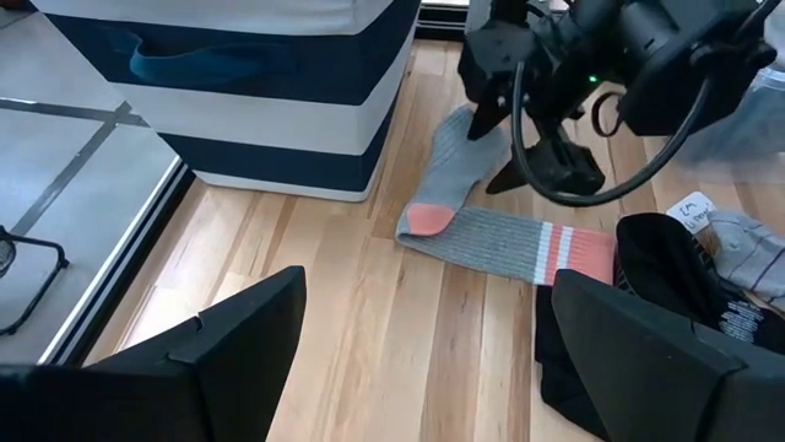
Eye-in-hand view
**How far is the sock at (519, 247) from the end effector fingertips? (in meters) Just the number.**
0.351

